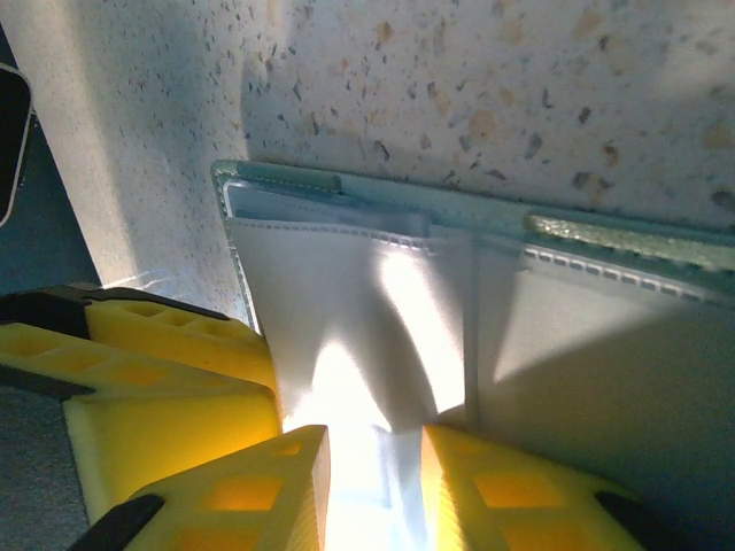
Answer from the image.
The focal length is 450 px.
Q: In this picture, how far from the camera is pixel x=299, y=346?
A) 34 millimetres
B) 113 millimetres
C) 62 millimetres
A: B)
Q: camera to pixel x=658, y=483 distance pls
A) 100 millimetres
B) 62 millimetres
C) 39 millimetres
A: B)
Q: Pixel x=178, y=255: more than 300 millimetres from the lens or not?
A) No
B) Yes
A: A)
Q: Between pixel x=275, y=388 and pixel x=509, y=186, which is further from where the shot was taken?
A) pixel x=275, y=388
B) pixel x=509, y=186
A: A)
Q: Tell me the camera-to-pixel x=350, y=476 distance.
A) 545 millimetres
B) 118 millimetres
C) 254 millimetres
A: B)
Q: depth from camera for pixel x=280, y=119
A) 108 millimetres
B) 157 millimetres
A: A)
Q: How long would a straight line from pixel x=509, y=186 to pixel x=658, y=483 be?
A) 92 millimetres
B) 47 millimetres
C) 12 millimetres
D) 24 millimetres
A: B)
